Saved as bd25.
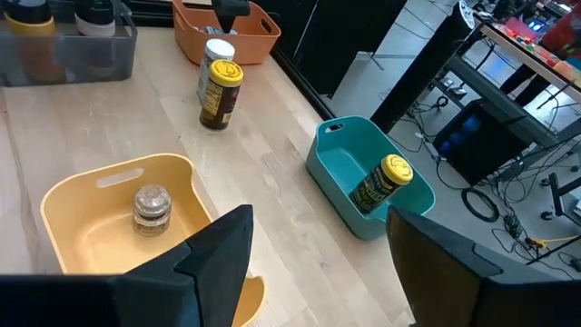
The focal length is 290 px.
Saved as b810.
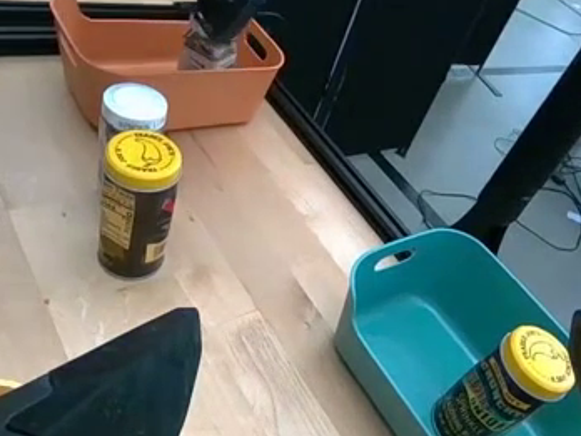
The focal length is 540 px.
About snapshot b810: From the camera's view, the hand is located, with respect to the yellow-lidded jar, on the left.
